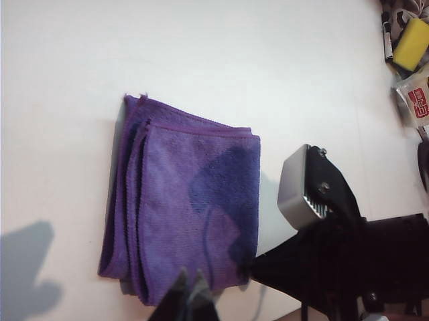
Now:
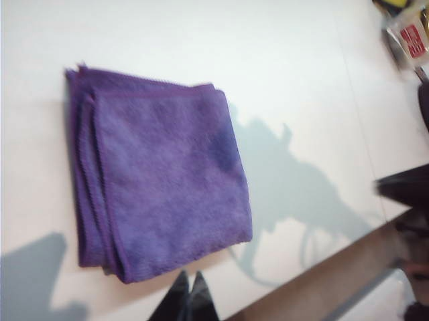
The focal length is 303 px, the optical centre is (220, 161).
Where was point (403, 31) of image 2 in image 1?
[411, 92]
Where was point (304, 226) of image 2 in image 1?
hidden
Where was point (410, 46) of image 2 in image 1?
[416, 107]
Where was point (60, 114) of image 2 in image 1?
[111, 133]
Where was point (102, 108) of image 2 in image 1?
[149, 134]
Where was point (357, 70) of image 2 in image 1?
[366, 121]
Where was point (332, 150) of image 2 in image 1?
hidden
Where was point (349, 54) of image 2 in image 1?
[360, 106]
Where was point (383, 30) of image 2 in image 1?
[393, 89]
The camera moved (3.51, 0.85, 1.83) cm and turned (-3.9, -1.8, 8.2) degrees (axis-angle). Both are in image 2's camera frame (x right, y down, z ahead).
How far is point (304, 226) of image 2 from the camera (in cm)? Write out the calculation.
In image 1: hidden, so can't triangulate
Depth: about 38.2 cm
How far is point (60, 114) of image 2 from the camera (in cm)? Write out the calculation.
In image 1: (111, 133)
Lens distortion: small
Without the rotation = (111, 133) rotated by (3.9, 1.8, -8.2) degrees = (117, 128)
Parallax in x = 117 - 60 = 57 px
Pixels from centre = 117 - 220 = -103 px
Depth = (focal length * move right - pixels from centre * move ahead) / parallax = (303 * 3.51 - (-103) * 1.83) / 57 = (1063.53 - (-188.49)) / 57 = 1252.02 / 57 = 22.0 cm
